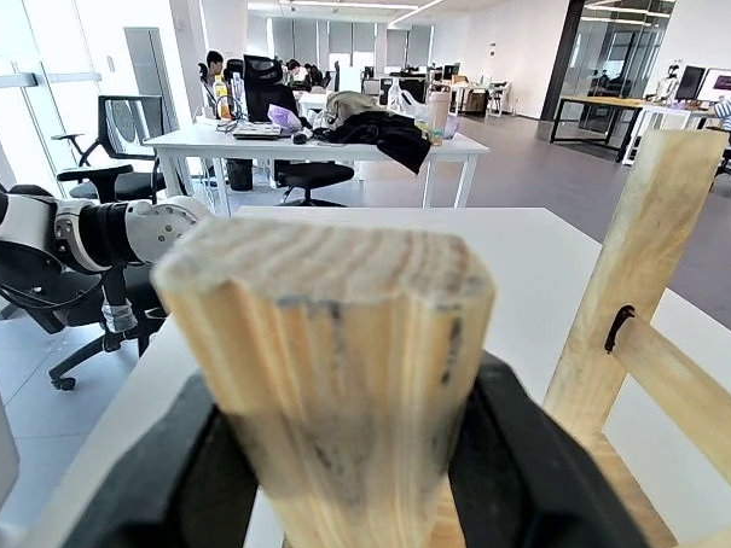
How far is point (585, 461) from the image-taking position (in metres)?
0.057

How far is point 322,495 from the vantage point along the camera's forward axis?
0.234 ft

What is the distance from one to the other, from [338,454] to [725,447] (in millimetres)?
158

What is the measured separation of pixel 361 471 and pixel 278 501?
0.020 meters

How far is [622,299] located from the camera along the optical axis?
0.178m

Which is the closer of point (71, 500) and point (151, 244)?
point (71, 500)

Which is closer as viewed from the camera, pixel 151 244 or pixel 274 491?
pixel 274 491

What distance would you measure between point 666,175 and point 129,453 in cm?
19.8

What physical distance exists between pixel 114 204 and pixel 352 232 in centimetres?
35.7

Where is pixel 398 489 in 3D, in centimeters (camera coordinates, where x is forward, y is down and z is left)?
(7.0, 4.4, -0.7)

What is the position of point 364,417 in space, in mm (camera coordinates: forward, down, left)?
(64, 26, 0)

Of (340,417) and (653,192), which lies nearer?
(340,417)

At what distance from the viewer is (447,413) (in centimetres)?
6.6

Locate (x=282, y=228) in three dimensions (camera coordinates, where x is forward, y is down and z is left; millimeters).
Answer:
(78, -9, 17)

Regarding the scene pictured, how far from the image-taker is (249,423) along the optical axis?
2.55 inches

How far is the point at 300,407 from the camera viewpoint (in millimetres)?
64

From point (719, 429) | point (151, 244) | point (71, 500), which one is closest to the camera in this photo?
point (719, 429)

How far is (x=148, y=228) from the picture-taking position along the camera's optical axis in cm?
34.1

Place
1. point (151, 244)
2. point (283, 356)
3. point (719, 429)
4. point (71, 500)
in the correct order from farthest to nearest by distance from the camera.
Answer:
point (151, 244) > point (71, 500) > point (719, 429) > point (283, 356)

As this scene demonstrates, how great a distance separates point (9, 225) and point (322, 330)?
389mm

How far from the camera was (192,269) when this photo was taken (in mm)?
61

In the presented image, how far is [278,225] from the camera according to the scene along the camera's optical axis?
0.260ft
